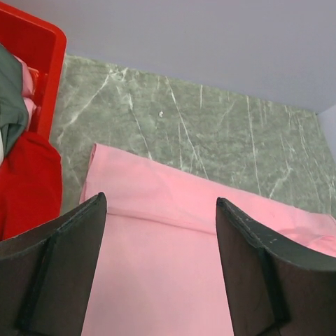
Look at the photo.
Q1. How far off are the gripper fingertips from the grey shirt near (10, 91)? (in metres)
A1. 0.233 m

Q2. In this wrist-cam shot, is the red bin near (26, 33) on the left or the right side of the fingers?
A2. left

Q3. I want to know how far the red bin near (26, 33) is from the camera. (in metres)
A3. 0.340 m

